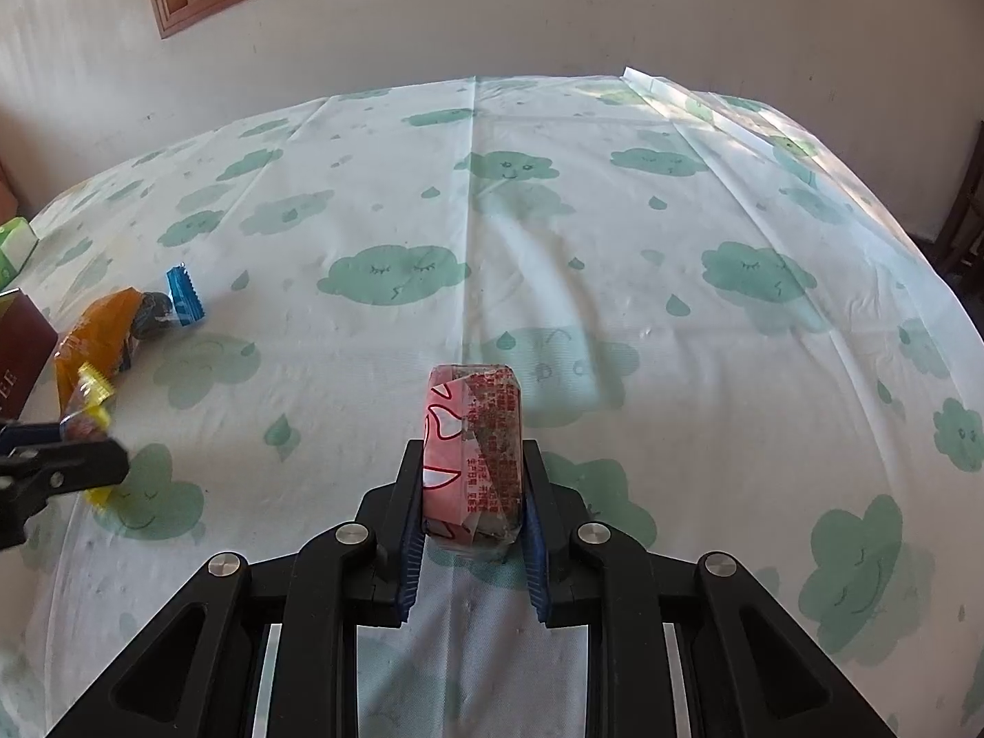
object width the red packet ... 2 centimetres
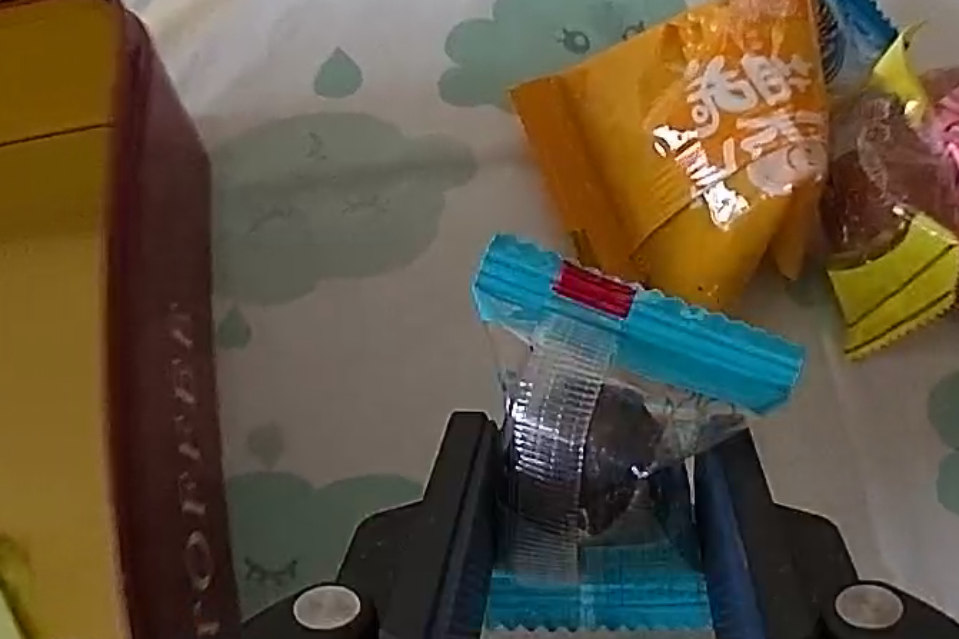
object width the orange packet ... 6 centimetres
